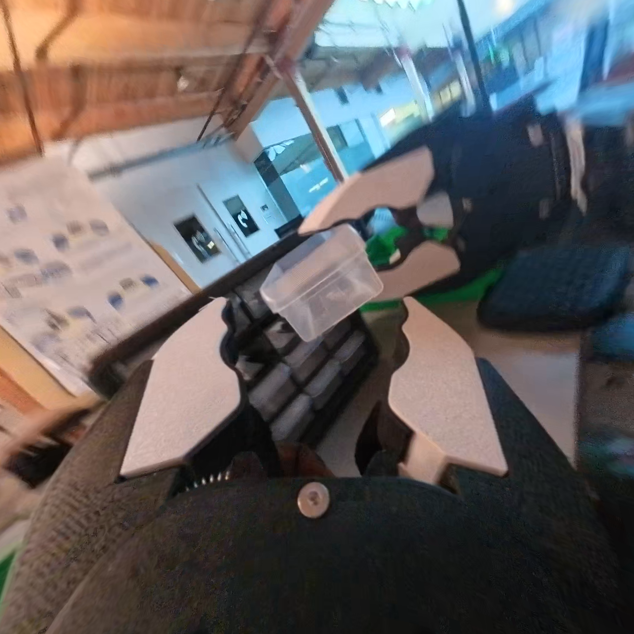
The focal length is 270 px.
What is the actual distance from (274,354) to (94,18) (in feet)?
13.659

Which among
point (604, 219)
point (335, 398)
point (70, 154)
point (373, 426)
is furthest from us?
point (70, 154)

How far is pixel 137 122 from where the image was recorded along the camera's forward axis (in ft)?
12.587

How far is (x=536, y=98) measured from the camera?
348.1 cm

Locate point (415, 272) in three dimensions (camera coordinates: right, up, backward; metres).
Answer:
(0.066, 0.030, -0.179)

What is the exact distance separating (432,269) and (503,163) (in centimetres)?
6.6

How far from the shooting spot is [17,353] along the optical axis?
1.487 feet

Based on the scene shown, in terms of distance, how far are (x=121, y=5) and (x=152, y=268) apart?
384.0cm

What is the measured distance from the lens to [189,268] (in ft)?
15.235

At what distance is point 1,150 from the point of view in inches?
115.45

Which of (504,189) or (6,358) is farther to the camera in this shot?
(6,358)

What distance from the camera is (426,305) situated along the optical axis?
1.491 feet

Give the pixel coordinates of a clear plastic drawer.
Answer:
[322,284]

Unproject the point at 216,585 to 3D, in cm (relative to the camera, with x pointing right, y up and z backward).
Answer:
(-1.5, -4.0, -4.0)

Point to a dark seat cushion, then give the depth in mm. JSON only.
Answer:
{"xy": [552, 284], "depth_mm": 307}

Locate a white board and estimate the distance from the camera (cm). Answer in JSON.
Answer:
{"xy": [68, 267], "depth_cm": 52.1}

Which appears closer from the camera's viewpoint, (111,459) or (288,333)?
(111,459)

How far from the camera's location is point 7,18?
1.781 metres

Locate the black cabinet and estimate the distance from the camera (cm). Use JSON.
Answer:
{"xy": [302, 377], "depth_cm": 31.4}

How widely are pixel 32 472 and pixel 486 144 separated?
7.603ft

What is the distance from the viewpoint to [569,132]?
0.129 meters
